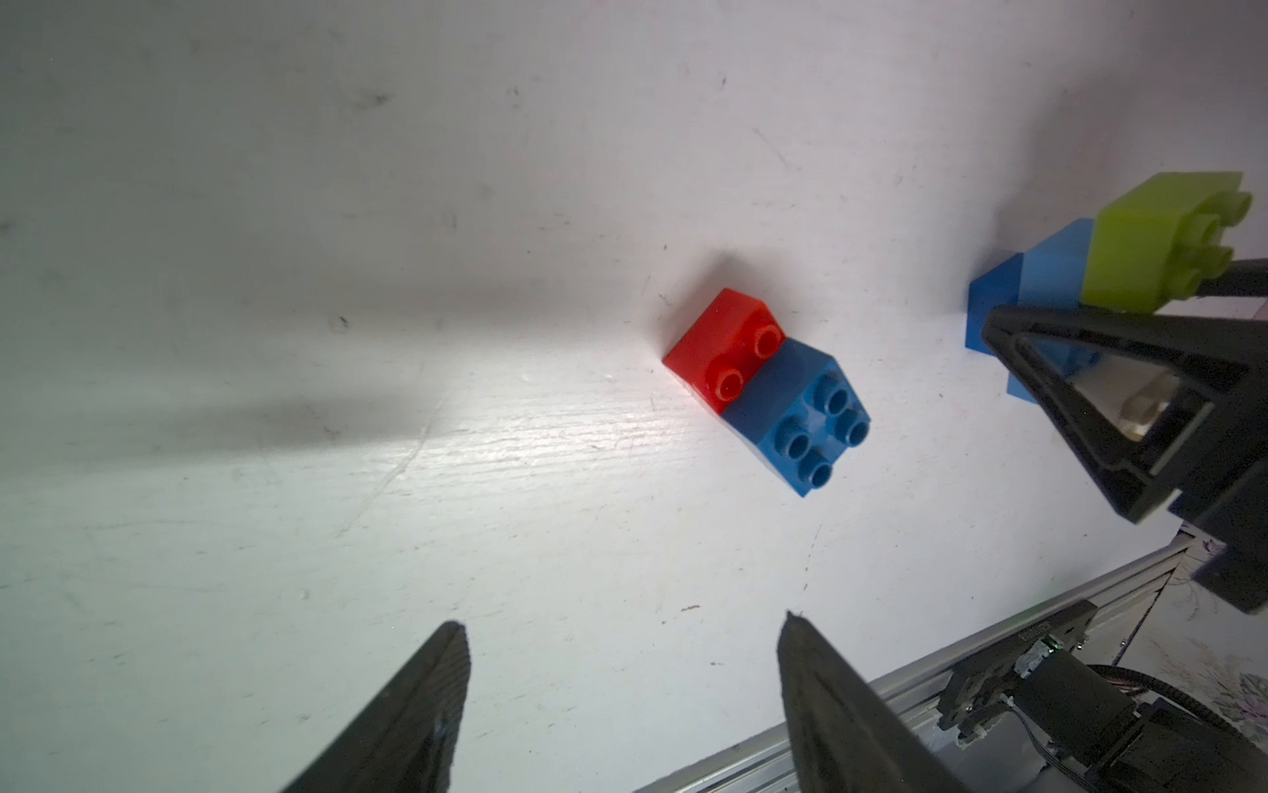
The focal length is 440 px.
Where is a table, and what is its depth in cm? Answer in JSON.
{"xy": [343, 480], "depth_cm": 11.9}
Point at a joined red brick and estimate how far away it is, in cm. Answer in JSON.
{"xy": [722, 346], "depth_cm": 12.8}
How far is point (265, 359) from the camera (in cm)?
10.2
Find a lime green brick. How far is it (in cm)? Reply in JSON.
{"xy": [1152, 246], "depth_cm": 13.7}
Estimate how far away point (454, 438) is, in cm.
12.6
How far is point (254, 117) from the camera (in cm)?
8.7
